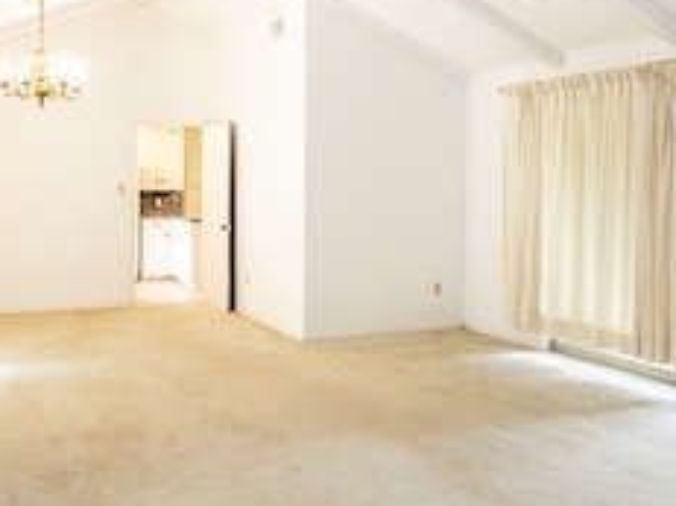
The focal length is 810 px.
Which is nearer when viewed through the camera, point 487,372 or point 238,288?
point 487,372

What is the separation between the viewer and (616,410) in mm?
4915

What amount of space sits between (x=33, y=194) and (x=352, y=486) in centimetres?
564

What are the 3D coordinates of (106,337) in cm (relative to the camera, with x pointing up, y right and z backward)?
(-70, -198, -683)

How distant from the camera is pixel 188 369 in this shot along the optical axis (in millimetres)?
5747

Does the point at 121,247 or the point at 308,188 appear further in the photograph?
the point at 121,247

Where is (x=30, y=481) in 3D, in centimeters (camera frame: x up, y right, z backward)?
(-101, -139, -363)

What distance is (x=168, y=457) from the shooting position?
13.0 feet

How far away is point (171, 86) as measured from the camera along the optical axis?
8515 millimetres

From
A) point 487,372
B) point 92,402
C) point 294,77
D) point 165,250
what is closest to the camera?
point 92,402

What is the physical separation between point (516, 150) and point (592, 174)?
0.87 metres

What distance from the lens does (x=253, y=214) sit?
25.9ft

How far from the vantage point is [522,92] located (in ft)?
21.0

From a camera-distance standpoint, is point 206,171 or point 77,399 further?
point 206,171

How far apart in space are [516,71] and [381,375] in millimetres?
2775

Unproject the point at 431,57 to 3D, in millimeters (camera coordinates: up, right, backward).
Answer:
(1745, 808, -7093)

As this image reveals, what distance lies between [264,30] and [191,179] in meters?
3.28

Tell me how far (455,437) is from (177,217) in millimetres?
7076

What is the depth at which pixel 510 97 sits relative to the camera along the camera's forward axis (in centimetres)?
658

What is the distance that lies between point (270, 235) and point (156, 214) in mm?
3886

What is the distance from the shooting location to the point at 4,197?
26.0 ft

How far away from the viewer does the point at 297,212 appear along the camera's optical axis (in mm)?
6914

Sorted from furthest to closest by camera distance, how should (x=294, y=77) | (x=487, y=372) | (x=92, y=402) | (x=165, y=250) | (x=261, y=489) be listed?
(x=165, y=250) > (x=294, y=77) > (x=487, y=372) > (x=92, y=402) > (x=261, y=489)
